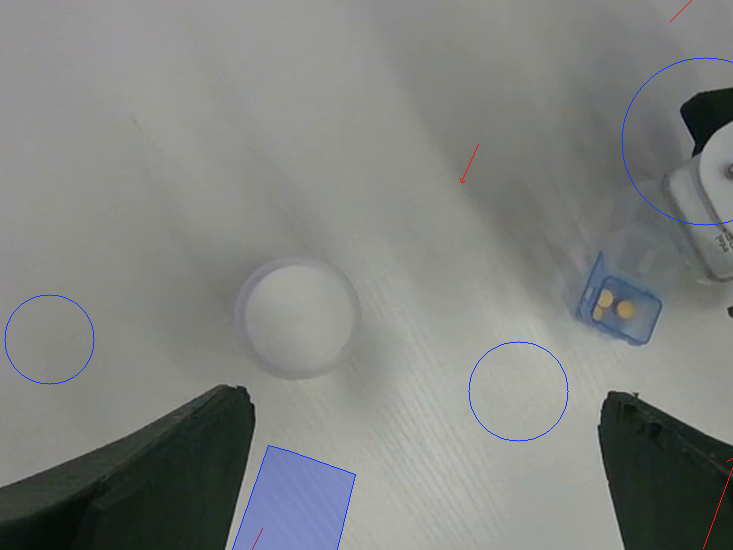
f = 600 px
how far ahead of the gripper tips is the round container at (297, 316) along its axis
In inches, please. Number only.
2.3
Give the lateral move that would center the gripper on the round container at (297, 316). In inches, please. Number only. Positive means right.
-1.8
